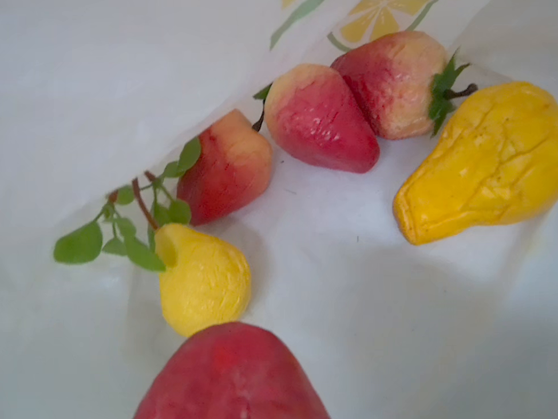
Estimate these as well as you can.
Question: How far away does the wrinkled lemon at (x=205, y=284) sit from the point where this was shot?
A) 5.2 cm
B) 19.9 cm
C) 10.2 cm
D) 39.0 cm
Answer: B

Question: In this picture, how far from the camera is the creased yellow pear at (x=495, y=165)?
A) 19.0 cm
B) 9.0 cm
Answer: A

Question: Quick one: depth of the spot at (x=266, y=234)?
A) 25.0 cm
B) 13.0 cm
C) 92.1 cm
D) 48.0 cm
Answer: A

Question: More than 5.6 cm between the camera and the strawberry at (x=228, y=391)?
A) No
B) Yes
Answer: B

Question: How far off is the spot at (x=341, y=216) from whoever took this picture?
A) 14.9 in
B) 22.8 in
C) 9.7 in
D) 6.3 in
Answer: C

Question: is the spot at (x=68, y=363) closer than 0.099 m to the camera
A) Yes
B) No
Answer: B

